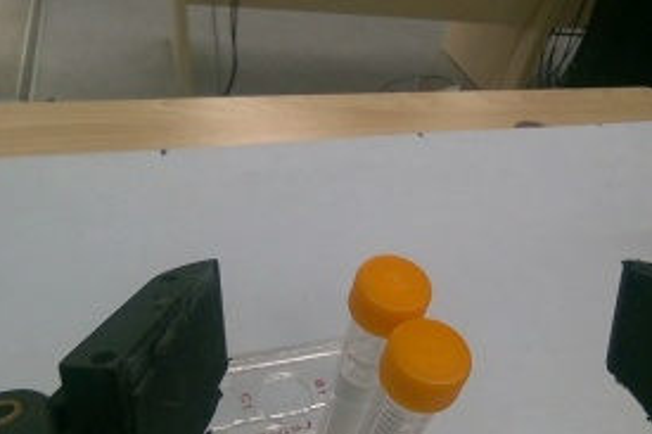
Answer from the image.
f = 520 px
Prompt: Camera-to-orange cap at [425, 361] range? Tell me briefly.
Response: Somewhere near 4.7 in.

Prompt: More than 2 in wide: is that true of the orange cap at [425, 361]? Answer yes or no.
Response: no

